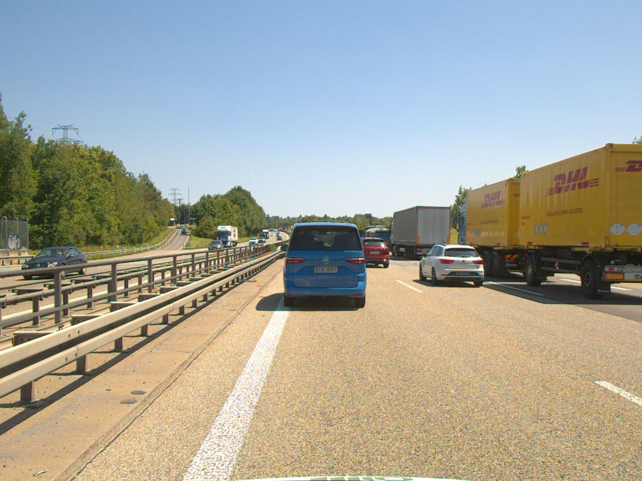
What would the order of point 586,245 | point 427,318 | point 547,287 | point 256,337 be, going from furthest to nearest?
point 547,287, point 586,245, point 427,318, point 256,337

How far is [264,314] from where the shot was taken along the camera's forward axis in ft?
44.1

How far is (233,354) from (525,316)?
7.18 m

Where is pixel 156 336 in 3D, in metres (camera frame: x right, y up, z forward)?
(-2.46, -1.36, 9.73)

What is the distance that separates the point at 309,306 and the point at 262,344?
5552 millimetres

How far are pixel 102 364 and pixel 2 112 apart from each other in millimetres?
56029

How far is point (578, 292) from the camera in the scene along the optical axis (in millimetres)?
20336

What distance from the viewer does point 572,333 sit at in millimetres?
11088

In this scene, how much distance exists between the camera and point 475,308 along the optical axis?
14.9 m

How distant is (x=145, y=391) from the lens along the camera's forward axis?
6366 mm

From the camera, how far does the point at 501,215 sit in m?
27.1

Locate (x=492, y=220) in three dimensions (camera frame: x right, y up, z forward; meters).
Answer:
(7.56, 0.85, 28.41)

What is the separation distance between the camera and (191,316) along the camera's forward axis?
40.4 feet

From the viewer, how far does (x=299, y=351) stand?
29.9 ft

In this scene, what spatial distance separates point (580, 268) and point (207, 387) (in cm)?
1537

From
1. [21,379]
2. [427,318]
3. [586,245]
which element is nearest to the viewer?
[21,379]

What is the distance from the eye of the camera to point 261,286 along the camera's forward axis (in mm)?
20196

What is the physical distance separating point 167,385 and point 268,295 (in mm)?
11178

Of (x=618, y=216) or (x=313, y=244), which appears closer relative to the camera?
(x=313, y=244)

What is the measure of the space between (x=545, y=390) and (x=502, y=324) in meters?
5.45

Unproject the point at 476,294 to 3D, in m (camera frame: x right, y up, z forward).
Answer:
(4.58, -1.50, 19.08)
